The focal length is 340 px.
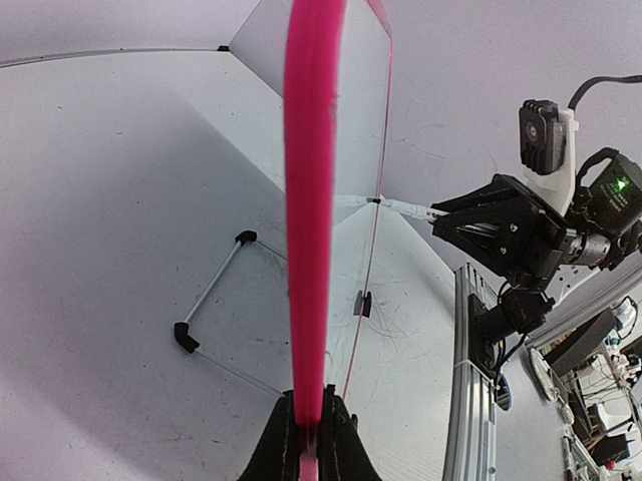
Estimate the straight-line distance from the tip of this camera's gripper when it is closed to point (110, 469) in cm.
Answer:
16.6

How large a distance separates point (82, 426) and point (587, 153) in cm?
83.8

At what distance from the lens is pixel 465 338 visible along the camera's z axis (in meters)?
0.530

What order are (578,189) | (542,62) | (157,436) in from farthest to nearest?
(542,62) > (578,189) > (157,436)

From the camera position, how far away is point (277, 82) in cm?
69.8

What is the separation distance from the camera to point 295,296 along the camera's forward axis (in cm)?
5.2

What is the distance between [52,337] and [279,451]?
0.662 feet

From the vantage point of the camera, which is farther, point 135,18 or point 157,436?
point 135,18

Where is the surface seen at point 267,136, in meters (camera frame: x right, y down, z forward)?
(-0.073, -0.157, 0.534)

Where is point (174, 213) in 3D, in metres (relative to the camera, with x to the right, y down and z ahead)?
(-0.135, -0.020, 0.315)

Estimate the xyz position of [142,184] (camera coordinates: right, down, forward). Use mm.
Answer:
(-168, -49, 309)

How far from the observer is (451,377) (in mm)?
452

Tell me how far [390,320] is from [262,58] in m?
0.606

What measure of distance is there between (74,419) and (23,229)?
0.146 meters

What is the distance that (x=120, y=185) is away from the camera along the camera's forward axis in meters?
0.289

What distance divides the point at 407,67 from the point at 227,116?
14.47 inches

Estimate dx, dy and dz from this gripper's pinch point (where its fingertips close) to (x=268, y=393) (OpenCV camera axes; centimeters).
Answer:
(-3.7, 8.1, 16.9)

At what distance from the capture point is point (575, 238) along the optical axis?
24.4 centimetres

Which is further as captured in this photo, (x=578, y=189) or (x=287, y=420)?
(x=578, y=189)

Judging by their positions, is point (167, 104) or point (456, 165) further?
point (456, 165)

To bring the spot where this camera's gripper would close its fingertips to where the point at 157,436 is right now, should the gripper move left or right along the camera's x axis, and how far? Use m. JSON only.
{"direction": "left", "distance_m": 0.103}

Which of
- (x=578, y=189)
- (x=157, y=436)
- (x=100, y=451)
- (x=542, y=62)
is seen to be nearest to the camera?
(x=100, y=451)

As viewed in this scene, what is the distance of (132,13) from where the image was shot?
401mm

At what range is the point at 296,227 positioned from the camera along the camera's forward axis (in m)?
0.046

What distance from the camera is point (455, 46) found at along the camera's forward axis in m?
0.549

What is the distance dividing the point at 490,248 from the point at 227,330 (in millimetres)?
228

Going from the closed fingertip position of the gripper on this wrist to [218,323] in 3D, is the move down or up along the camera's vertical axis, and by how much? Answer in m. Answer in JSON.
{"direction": "down", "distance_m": 0.024}
